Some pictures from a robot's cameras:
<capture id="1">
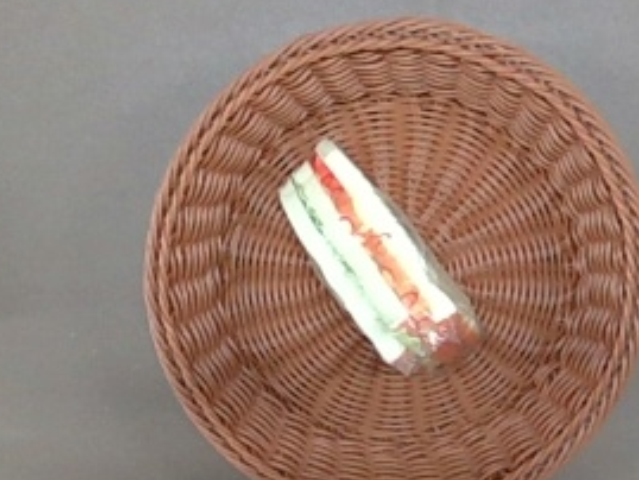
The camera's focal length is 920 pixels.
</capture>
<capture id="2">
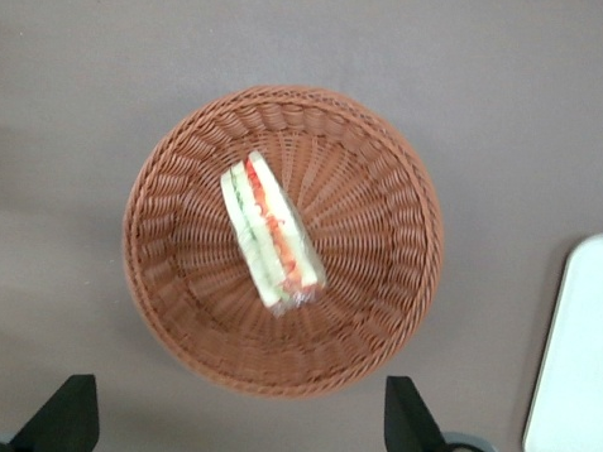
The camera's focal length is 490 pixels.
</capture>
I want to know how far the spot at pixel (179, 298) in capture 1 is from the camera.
roughly 0.555 m
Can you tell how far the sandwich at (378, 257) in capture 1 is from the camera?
roughly 0.485 m
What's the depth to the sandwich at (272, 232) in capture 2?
roughly 0.401 m
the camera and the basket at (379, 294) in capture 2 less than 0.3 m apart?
no
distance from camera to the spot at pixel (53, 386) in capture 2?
roughly 0.522 m
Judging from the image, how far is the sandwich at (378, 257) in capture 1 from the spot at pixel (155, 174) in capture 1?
roughly 0.181 m
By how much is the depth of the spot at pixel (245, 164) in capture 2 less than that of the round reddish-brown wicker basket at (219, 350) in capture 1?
0.121 m
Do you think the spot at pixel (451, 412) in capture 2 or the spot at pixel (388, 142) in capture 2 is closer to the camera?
the spot at pixel (388, 142) in capture 2
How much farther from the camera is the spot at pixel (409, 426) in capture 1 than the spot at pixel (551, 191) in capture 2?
0.076 m
